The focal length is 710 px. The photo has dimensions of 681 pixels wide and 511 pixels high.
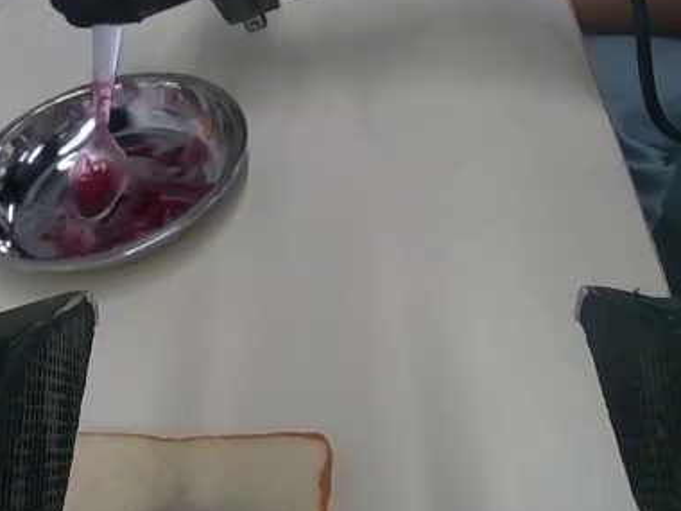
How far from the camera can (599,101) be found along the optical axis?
1.107 feet

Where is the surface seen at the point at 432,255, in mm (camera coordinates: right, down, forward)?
(36, 0, 287)

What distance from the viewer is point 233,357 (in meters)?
0.265

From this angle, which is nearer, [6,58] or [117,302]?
[117,302]

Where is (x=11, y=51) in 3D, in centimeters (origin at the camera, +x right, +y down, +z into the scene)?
(-22.1, -13.8, 46.0)

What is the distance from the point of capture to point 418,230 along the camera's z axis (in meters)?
0.298

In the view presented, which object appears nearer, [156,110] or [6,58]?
[156,110]

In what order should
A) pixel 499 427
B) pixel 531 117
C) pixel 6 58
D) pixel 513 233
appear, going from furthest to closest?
pixel 6 58 → pixel 531 117 → pixel 513 233 → pixel 499 427

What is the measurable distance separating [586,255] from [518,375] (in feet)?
0.202

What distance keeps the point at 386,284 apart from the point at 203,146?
0.117 m

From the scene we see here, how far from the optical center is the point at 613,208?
0.956 ft

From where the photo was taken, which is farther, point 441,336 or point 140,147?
point 140,147

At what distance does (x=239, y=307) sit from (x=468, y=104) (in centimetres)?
15.4

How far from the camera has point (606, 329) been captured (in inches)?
3.87

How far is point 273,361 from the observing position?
0.261 metres

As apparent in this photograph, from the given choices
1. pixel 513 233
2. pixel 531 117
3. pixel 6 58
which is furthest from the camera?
pixel 6 58

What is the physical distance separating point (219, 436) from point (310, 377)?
0.039 m

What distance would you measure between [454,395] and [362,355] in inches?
1.39

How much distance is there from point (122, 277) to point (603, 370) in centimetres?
23.7

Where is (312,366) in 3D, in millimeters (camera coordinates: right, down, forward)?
(-10, 40, 258)

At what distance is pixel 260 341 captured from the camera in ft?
0.882

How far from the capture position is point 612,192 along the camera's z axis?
0.298m

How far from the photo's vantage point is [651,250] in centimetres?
27.4
